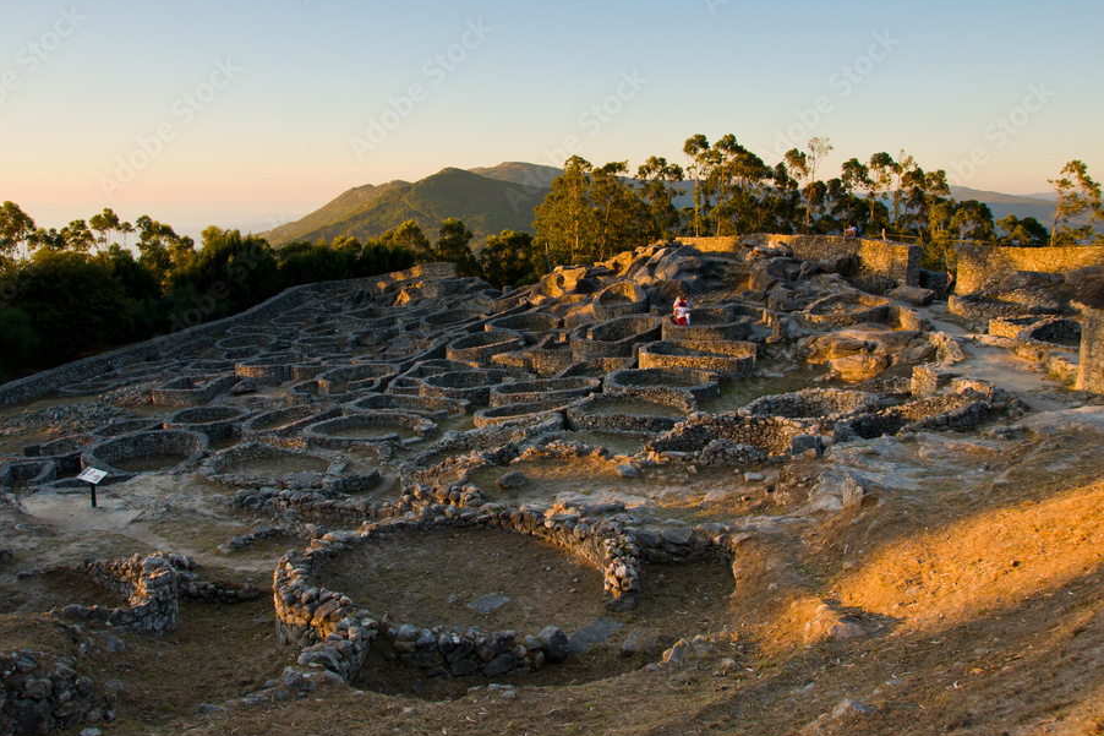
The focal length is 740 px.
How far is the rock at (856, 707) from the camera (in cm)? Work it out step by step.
Edge pixels: (830, 713), (875, 707)
Actual span ~ 32.8 cm
Span in pixels = sqrt((875 - 830)**2 + (713 - 707)**2) = 45 px
Distance from the camera = focal length * actual span / span in pixels = 740 * 32.8 / 45 = 539.4 cm
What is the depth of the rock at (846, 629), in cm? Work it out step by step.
Edge pixels: (827, 634), (863, 628)
Actual span ~ 35.3 cm
Span in pixels = sqrt((863 - 827)**2 + (634 - 628)**2) = 36 px
Distance from the camera = focal length * actual span / span in pixels = 740 * 35.3 / 36 = 725.6 cm
